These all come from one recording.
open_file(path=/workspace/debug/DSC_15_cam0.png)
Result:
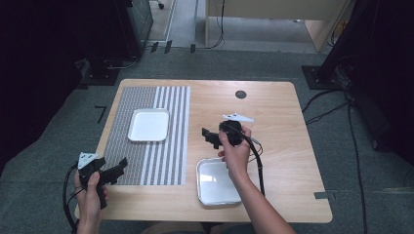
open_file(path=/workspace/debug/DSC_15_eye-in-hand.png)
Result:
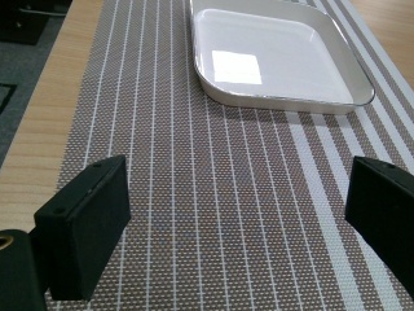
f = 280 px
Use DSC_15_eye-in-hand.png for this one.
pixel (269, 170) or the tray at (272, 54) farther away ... the tray at (272, 54)
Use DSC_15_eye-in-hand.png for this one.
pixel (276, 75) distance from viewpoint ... 24.5 cm
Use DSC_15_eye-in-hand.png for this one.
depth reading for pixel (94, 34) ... 23.4 cm
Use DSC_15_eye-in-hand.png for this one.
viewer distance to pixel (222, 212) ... 16.4 cm
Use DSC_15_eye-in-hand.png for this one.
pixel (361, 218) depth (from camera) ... 8.6 cm
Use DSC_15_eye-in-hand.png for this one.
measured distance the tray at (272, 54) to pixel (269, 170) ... 12.9 cm
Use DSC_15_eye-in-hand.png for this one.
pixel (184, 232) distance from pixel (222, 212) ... 2.5 cm
